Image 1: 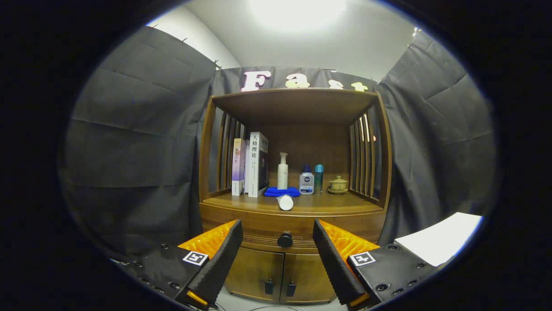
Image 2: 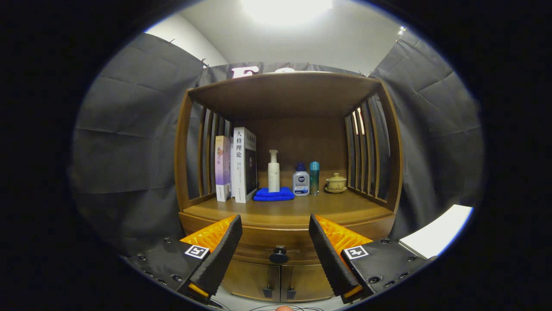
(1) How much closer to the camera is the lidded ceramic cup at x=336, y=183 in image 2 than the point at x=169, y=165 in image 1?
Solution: 26.3cm
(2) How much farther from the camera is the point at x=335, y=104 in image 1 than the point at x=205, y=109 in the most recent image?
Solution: 6.2cm
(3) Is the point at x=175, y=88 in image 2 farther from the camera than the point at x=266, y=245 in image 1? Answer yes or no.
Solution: Yes
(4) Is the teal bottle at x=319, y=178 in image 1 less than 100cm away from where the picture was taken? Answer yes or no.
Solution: Yes
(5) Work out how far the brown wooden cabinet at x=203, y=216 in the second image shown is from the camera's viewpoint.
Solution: 28.1cm
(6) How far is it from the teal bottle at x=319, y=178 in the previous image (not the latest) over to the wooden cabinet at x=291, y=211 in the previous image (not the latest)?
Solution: 27.9cm
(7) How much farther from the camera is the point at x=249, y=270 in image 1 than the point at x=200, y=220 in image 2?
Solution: 6.2cm
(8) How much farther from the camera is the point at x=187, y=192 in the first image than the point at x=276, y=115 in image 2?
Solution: 22.3cm
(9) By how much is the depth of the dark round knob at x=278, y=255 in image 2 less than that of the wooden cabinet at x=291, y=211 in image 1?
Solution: 12.6cm
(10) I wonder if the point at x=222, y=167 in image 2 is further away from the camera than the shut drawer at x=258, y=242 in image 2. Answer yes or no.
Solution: Yes
